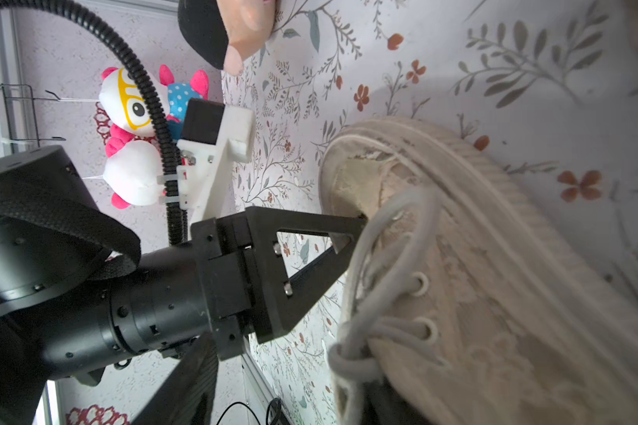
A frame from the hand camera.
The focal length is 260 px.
Relative to my fingertips, how far to the side is the shoelace @ column 347, row 361? Give it in millimetres. Return JSON. Positive means left.
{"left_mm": -19}

